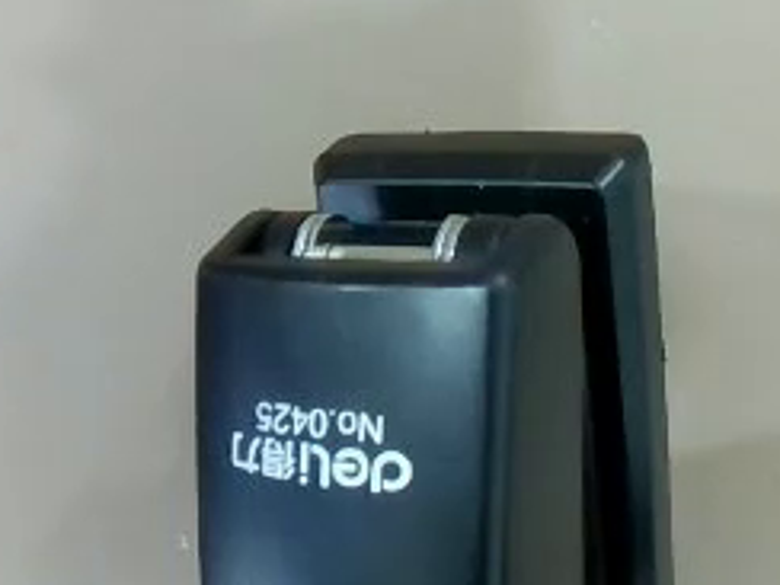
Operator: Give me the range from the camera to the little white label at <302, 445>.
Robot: ~9.0cm
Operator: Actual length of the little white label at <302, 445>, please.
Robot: ~1.4cm
